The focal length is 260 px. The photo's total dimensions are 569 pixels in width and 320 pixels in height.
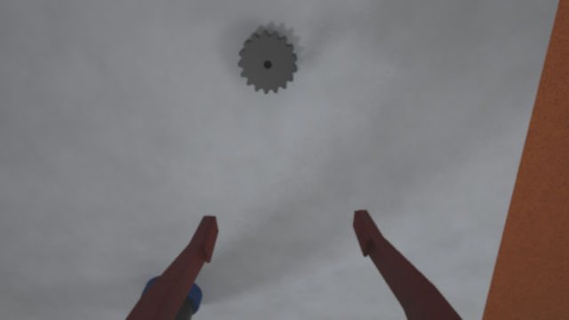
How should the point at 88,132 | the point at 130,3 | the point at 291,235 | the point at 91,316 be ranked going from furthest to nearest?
the point at 91,316 > the point at 291,235 > the point at 88,132 > the point at 130,3

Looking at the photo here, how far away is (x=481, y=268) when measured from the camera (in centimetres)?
39.0

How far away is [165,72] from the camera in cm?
24.7

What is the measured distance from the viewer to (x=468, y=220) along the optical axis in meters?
0.342

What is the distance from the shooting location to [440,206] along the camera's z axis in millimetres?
330

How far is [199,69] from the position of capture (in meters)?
0.246

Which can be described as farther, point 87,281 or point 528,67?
point 87,281

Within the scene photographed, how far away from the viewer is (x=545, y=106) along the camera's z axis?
2.982ft

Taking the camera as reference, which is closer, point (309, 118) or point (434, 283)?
point (309, 118)

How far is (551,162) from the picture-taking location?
3.361ft

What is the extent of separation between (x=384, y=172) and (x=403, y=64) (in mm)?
120

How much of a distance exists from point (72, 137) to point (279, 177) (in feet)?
0.749

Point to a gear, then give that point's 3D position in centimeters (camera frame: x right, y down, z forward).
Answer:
[271, 52], at (-1.1, -9.0, 22.1)

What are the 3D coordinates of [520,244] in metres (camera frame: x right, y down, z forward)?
(1.135, 0.408, 1.262)

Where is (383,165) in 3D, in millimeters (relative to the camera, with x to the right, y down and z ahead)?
(113, 7, 299)

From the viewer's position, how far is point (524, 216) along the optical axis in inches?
46.02

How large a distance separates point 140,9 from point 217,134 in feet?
0.413

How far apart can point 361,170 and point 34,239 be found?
17.70 inches
